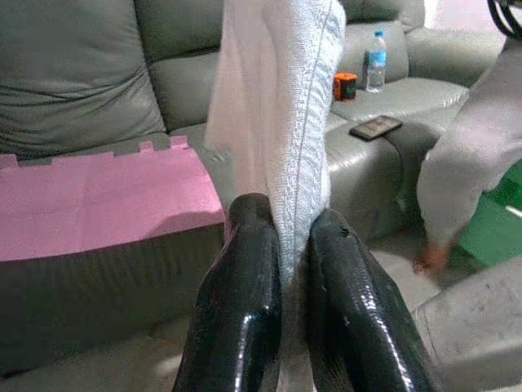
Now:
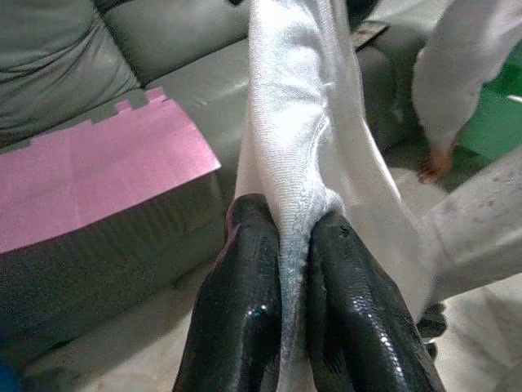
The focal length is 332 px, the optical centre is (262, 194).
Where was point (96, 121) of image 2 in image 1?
[118, 154]
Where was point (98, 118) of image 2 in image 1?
[120, 152]
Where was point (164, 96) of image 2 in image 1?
[186, 145]
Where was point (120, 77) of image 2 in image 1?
[149, 119]
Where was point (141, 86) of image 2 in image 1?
[166, 131]
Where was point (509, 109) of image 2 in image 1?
[506, 219]
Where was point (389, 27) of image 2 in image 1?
[402, 125]
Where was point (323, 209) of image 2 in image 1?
moved
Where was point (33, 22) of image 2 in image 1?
[87, 60]
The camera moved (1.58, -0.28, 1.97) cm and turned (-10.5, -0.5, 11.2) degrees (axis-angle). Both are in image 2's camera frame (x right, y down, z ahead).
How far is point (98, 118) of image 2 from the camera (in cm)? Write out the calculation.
Same point in image 1: (120, 152)
Lens distortion: small
Corrected for the turn = (120, 152) rotated by (10.5, 0.5, -11.2) degrees = (107, 118)
Shift in x = 107 − 98 = 9 px, too small to triangulate
Estimated depth ≈ 86.8 cm
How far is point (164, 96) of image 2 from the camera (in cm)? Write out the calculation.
Same point in image 1: (186, 145)
Lens distortion: small
Corrected for the turn = (186, 145) rotated by (10.5, 0.5, -11.2) degrees = (172, 97)
Shift in x = 172 − 164 = 8 px, too small to triangulate
Estimated depth ≈ 88.2 cm
